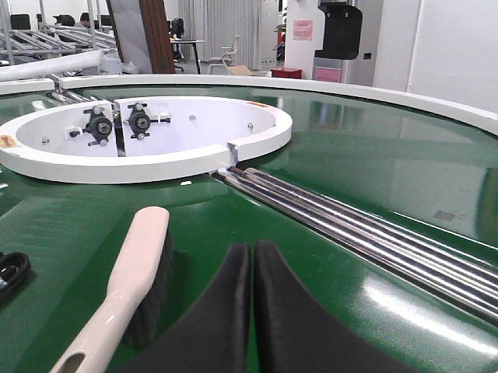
### Is the broom leftward or rightward of the gripper?
Left.

### how far do the fingers have to go forward to get to the broom
(Unit: cm)
Approx. 15 cm.

